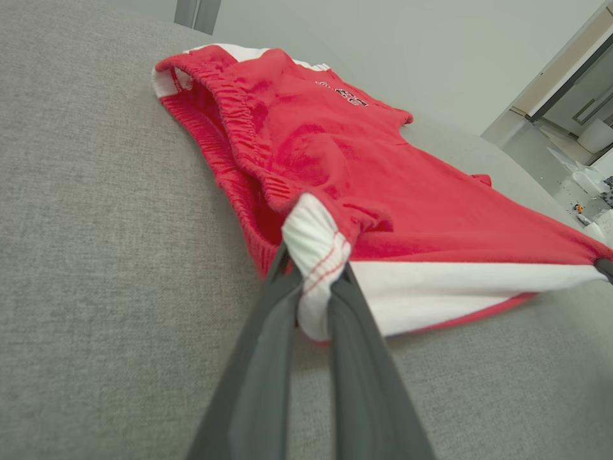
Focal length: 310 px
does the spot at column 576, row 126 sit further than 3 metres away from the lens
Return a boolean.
true
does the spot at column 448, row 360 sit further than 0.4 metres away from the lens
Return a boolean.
false
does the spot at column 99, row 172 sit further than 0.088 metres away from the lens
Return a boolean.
true
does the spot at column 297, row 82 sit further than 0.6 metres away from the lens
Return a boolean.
false
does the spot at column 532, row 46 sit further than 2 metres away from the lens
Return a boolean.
false
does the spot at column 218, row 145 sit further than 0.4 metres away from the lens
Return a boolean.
false
